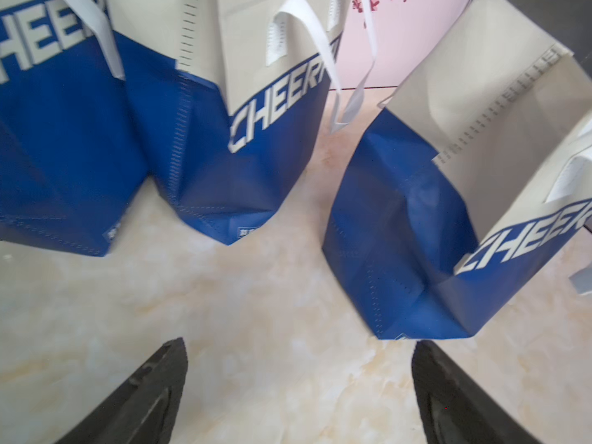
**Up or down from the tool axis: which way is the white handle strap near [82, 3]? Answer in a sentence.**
It's up.

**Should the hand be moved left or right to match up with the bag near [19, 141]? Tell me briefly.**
left

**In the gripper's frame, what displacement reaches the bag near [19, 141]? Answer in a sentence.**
Shift 180 mm to the left, 39 mm up and 115 mm forward.

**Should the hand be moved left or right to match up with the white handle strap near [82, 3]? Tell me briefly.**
left

